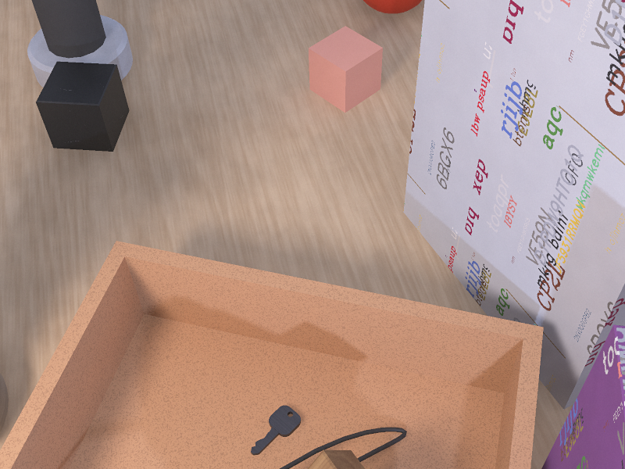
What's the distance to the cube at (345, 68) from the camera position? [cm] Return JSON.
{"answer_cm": 71.2}

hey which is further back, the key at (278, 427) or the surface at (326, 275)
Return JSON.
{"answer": "surface at (326, 275)"}

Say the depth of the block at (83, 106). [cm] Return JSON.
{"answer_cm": 67.8}

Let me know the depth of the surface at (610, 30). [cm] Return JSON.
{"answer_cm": 36.4}

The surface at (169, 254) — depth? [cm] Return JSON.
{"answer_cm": 54.3}

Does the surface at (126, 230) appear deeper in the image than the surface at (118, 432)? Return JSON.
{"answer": true}

